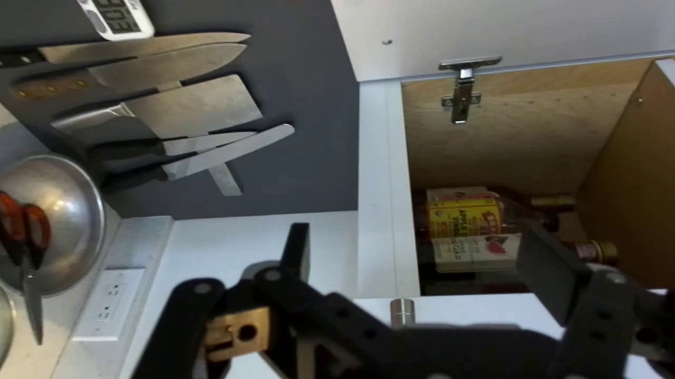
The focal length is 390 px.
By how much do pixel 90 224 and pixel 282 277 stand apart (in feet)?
2.062

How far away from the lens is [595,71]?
45.0cm

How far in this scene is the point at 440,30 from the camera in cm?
34.6

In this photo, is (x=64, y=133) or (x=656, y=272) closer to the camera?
(x=656, y=272)

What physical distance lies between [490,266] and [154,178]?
541 mm

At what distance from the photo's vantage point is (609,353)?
0.077 meters

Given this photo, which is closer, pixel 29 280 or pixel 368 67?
pixel 368 67

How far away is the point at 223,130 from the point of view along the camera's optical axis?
0.570 m

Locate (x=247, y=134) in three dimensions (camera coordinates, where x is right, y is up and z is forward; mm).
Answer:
(-138, 84, 572)

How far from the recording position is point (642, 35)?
0.390m

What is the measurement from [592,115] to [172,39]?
1.737 ft

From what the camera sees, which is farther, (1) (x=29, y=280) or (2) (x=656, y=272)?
(1) (x=29, y=280)

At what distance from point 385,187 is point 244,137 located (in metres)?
0.285

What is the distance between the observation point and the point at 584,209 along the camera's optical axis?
60.4 cm

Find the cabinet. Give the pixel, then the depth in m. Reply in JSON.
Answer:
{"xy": [378, 158], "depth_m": 0.398}

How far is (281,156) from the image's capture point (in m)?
0.615

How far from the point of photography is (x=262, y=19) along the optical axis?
1.404 feet

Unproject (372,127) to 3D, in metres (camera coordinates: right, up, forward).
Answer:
(0.035, 0.071, 0.430)
